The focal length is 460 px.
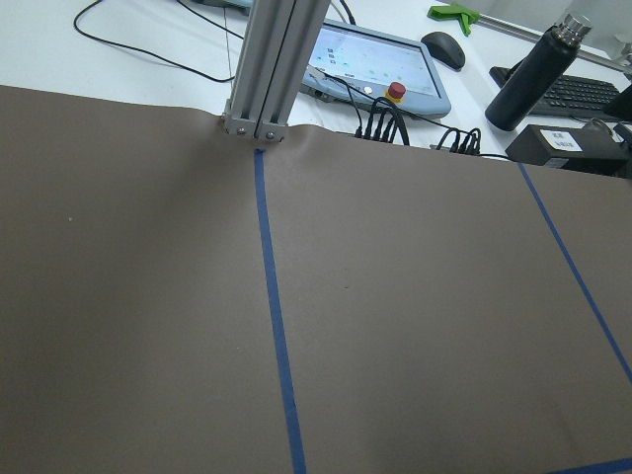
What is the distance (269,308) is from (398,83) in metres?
0.54

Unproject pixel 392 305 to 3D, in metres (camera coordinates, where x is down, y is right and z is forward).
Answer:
(0.066, 0.075, 0.451)

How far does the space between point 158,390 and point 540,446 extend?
0.34m

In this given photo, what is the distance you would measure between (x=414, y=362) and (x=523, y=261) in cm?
22.5

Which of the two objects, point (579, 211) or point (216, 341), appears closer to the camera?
point (216, 341)

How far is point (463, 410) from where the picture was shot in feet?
1.35

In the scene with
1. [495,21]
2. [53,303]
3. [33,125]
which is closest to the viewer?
[53,303]

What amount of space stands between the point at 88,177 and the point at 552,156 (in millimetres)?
735

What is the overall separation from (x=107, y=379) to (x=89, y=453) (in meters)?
0.05

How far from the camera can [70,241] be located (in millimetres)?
379

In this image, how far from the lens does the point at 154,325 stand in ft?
1.19

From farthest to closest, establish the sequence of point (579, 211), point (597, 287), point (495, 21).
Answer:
1. point (495, 21)
2. point (579, 211)
3. point (597, 287)

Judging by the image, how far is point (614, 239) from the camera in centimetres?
64.2

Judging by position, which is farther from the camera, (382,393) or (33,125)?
(33,125)

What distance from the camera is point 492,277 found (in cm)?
51.8

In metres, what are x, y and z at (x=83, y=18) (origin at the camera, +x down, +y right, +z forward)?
(-0.340, -0.358, 0.703)

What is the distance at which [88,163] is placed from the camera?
42.7cm

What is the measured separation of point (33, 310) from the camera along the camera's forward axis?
339mm

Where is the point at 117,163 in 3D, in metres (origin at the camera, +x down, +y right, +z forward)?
(-0.072, -0.190, 0.438)

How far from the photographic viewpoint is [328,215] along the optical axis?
0.49 meters

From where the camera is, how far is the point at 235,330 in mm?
383

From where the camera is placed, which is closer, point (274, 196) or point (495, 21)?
point (274, 196)

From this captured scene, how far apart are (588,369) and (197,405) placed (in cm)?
40.6
